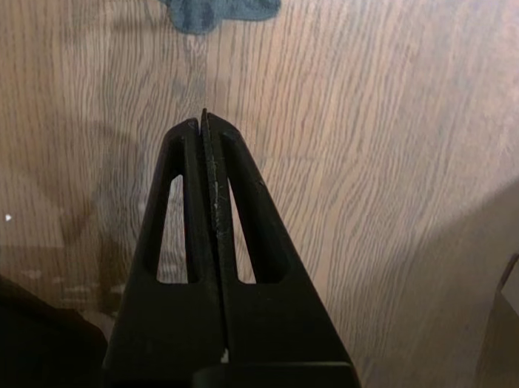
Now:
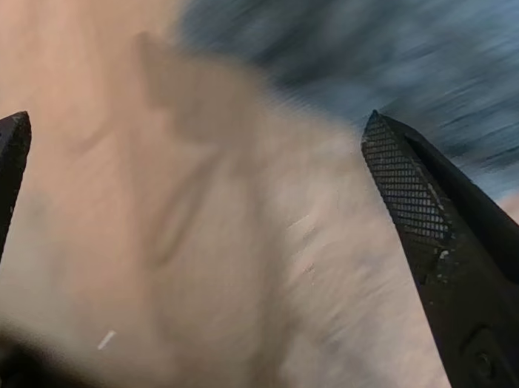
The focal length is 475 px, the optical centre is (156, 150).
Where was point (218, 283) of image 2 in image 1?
[90, 133]
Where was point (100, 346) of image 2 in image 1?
[0, 233]
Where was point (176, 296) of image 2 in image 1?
[61, 155]
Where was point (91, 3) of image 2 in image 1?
out of view
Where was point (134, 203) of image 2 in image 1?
[32, 73]
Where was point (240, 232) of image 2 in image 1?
[102, 84]
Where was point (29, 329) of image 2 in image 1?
out of view
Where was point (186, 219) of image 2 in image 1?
[68, 80]
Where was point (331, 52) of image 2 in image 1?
out of view
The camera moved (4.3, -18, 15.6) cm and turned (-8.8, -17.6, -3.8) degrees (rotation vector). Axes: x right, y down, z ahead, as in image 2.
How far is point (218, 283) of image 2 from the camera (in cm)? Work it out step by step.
Match in image 1: (90, 133)
Lens distortion: small
Without the rotation = (90, 133) rotated by (8.8, 17.6, 3.8) degrees = (241, 59)
Parallax in y = 59 - 283 = -224 px
Pixels from centre = 59 - 150 = -91 px
Depth = (focal length * move down - pixels from centre * move ahead) / parallax = (475 * (-18) - (-91) * 15.6) / (-224) = (-8550 - (-1419.6)) / (-224) = -7130.4 / (-224) = 31.8 cm
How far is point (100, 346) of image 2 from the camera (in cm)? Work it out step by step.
Match in image 1: (0, 233)
Lens distortion: small
Without the rotation = (0, 233) rotated by (8.8, 17.6, 3.8) degrees = (150, 151)
Parallax in y = 151 - 346 = -195 px
Pixels from centre = 151 - 150 = 1 px
Depth = (focal length * move down - pixels from centre * move ahead) / parallax = (475 * (-18) - 1 * 15.6) / (-195) = (-8550 - 15.6) / (-195) = -8565.6 / (-195) = 43.9 cm
